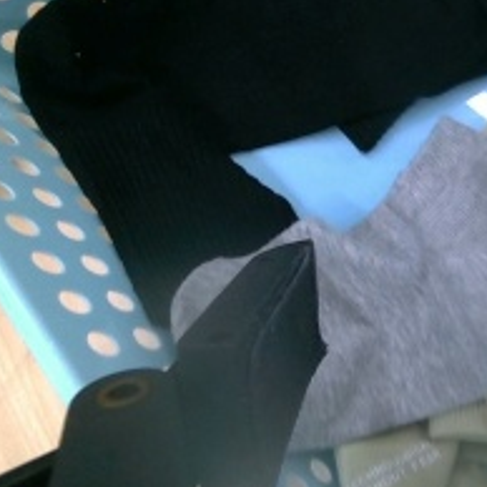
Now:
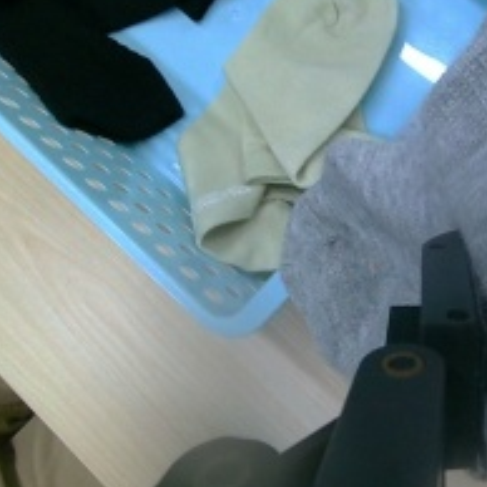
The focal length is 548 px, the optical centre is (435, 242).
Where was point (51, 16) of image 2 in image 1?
[158, 126]
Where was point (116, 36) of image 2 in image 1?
[244, 160]
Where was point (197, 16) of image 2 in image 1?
[367, 143]
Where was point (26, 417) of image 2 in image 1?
out of view
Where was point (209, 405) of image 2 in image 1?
out of view
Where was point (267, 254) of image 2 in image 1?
out of view
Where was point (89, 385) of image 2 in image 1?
out of view
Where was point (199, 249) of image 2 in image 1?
out of view
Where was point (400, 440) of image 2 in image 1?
on the gripper
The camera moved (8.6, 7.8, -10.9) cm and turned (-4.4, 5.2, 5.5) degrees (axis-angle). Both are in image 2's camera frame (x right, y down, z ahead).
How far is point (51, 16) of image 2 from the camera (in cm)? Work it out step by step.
Match in image 1: (158, 126)
Lens distortion: too large to triangulate
Estimated depth ≈ 30.4 cm
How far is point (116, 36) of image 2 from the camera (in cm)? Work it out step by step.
Match in image 1: (244, 160)
Lens distortion: small
Corrected for the turn = (244, 160) rotated by (4.4, -5.2, -5.5) degrees = (174, 135)
Disparity in y = 135 - 36 = 99 px
Pixels from centre = 135 - 242 = -107 px
Depth = (focal length × move down - pixels from centre × move ahead) / disparity = (548 × 7.8 - (-107) × (-10.9)) / 99 = (4274.4 - 1166.3) / 99 = 3108.1 / 99 = 31.4 cm
